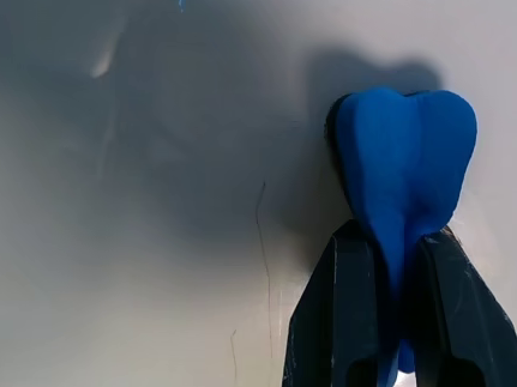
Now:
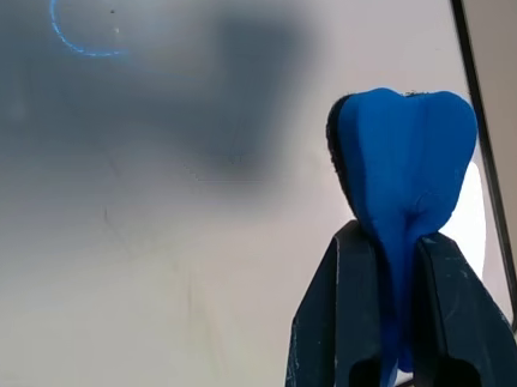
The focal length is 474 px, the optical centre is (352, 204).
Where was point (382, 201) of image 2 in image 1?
moved
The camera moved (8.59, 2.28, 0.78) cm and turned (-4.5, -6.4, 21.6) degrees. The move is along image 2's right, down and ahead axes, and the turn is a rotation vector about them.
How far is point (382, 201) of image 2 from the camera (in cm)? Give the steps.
Same point in image 1: it moved, so can't triangulate
Estimated depth ≈ 10.6 cm
